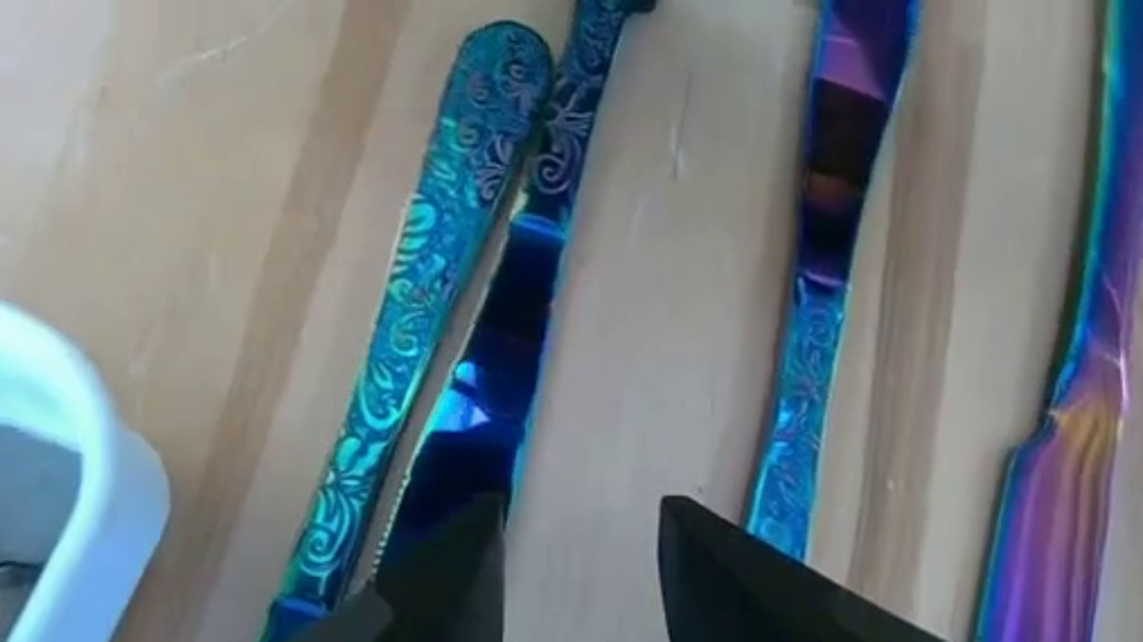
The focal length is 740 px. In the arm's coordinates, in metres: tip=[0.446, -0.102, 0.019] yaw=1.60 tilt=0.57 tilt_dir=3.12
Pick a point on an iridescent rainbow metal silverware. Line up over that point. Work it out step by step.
Iridescent rainbow metal silverware: at (1044, 566)
Going straight down, the gripper lands at: (571, 532)
Error right in the image ≈ 0.088 m
Error up in the image ≈ -0.006 m
Image right, in the arm's axes = (cos(yaw), sin(yaw)) = (cos(1.60), sin(1.60)) = (-0.029, 1.000)
Image up, in the arm's axes = (-sin(yaw), cos(yaw)) = (-1.000, -0.029)
Move = error right × image right + error up × image up = 0.088 × (-0.029, 1.000) + (-0.006) × (-1.000, -0.029) = (0.003, 0.088) m
Goal = tip + move = (0.446, -0.102) + (0.003, 0.088) = (0.449, -0.014) m
Length of the move = √(0.003² + 0.088²) = 0.088 m
Lined up before moving (within 0.02 m)? 0.088 ≥ 0.02, so no
